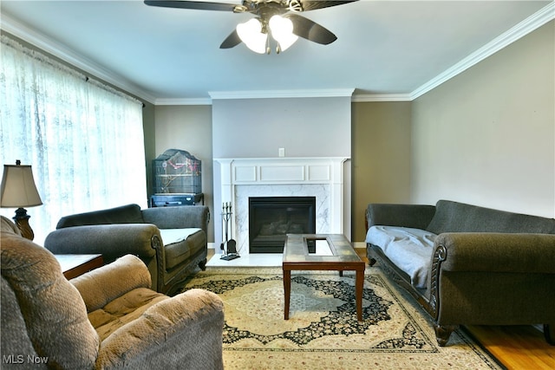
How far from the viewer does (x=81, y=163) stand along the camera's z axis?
262cm

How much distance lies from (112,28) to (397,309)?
329cm

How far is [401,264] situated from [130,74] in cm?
352

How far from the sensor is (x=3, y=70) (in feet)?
6.22

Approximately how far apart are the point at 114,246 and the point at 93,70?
202cm

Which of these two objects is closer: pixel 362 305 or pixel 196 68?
pixel 362 305

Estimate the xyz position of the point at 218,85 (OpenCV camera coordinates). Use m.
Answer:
(-0.79, -1.33, 3.54)

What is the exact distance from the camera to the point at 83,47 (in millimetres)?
2438

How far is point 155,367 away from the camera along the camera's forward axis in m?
1.00

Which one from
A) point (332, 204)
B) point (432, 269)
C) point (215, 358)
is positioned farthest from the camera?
point (332, 204)

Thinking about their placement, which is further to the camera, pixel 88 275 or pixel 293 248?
pixel 293 248

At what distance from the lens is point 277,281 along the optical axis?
9.41 feet

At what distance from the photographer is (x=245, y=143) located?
3.97 metres

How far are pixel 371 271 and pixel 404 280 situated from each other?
87 centimetres

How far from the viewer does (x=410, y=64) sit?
2.92 meters

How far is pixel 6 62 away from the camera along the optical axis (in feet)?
6.27

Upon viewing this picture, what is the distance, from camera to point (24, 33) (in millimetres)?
2109

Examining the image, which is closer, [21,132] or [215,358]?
[215,358]

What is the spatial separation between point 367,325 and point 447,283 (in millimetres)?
679

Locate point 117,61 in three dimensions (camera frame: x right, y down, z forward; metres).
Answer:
(-1.67, -1.28, 2.77)

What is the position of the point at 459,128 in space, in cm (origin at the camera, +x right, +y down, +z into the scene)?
(207, -64, 303)

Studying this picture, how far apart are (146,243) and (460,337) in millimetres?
2397

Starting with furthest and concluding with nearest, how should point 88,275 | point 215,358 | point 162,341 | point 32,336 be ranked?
point 88,275 → point 215,358 → point 162,341 → point 32,336
